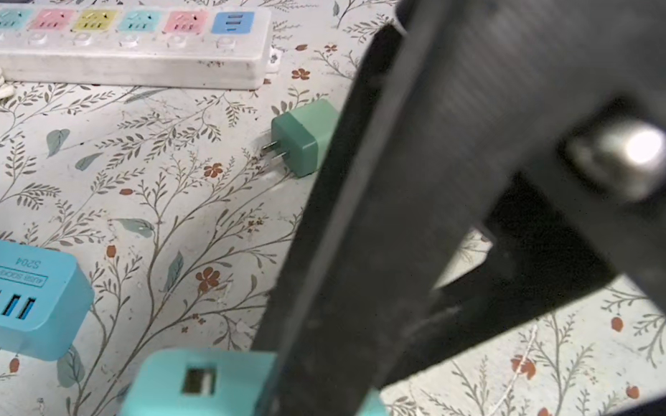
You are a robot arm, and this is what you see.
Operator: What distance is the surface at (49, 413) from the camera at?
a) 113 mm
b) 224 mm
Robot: b) 224 mm
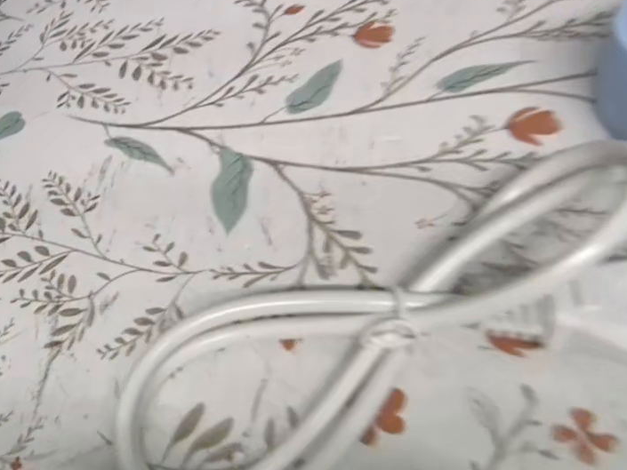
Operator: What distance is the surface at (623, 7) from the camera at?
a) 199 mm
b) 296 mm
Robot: a) 199 mm
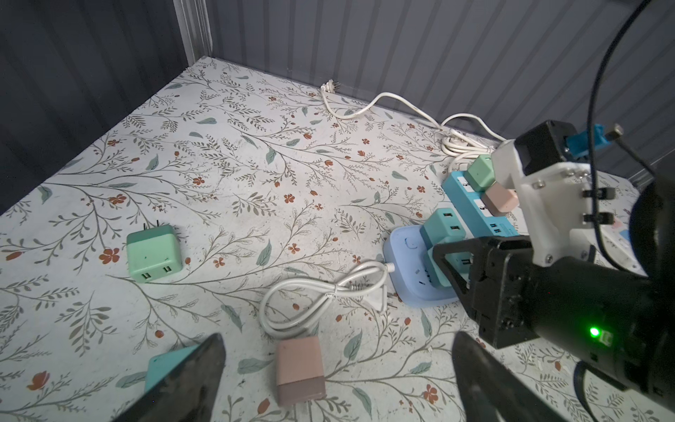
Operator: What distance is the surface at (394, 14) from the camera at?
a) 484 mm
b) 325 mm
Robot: a) 484 mm
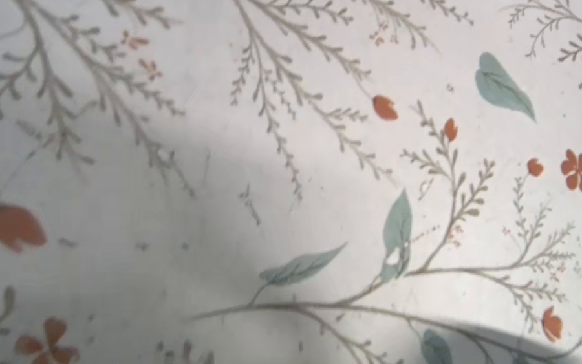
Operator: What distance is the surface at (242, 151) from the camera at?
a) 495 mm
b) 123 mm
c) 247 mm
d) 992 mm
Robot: b) 123 mm
